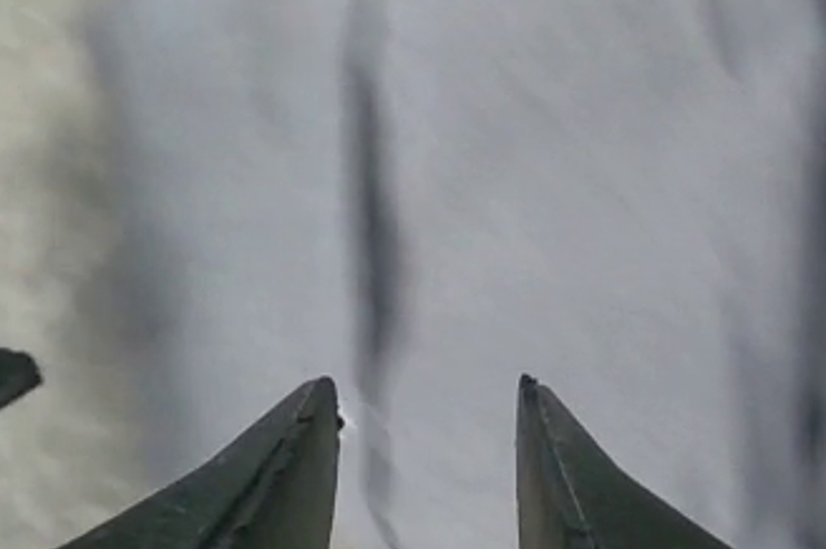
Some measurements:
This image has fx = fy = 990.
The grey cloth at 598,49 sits 13 cm from the gripper's fingertips.
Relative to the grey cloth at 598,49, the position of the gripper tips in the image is lower.
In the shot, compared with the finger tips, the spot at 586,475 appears lower.
